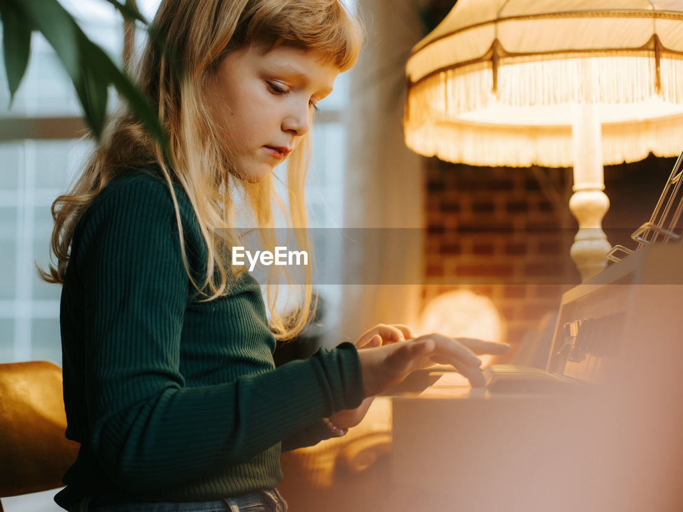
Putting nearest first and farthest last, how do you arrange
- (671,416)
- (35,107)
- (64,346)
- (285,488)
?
(671,416) → (64,346) → (285,488) → (35,107)

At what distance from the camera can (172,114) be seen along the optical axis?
0.78 meters

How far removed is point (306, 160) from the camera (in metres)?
1.11

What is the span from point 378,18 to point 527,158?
1494 mm

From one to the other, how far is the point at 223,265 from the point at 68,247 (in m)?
0.29

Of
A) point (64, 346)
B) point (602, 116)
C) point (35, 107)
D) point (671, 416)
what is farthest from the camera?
point (35, 107)

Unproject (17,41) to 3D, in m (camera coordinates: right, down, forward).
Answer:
(-0.21, -0.14, 0.43)

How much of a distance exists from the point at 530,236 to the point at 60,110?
208cm

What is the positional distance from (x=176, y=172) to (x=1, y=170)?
2332mm

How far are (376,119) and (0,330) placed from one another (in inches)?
69.8

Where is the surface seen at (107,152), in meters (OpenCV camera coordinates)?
(-0.28, -0.12, 0.79)

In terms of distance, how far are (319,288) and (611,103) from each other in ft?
5.20

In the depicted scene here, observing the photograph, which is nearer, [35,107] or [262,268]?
[262,268]

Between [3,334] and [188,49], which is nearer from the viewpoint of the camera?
[188,49]

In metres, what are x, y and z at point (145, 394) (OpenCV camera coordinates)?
(-0.17, 0.12, 0.56)

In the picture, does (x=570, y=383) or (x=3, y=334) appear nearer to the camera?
(x=570, y=383)

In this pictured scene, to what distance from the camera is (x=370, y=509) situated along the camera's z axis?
3.78 feet

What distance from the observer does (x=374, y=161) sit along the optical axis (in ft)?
8.90

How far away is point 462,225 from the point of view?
2.99 metres

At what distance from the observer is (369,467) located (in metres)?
1.24

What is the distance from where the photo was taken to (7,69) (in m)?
0.42

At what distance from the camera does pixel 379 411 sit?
1.35 m

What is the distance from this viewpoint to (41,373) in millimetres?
1132
